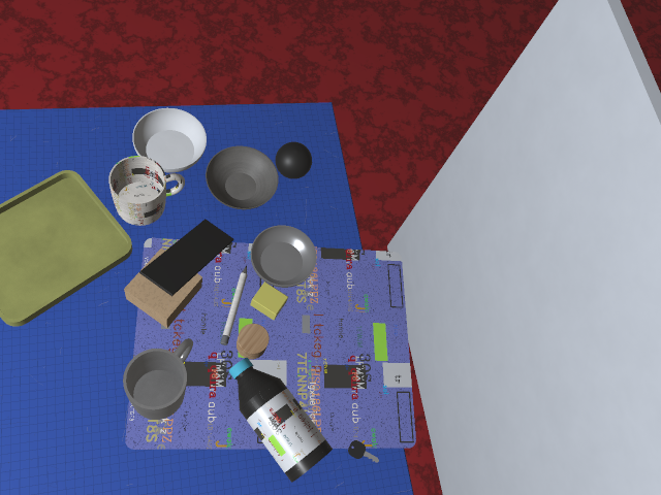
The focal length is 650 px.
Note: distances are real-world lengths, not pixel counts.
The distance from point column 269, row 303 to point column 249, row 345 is 68 mm.
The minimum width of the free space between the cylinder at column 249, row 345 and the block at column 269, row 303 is 26 mm.
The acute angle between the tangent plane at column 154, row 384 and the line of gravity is 90 degrees.
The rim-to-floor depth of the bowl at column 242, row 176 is 29 mm.
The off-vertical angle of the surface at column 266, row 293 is 90 degrees.
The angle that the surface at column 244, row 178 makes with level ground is 2 degrees.
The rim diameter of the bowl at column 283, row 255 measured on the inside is 92 mm.
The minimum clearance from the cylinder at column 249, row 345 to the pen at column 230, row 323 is 11 mm.
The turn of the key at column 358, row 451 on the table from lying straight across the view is 26 degrees.
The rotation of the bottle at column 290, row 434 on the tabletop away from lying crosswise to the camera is 51 degrees.
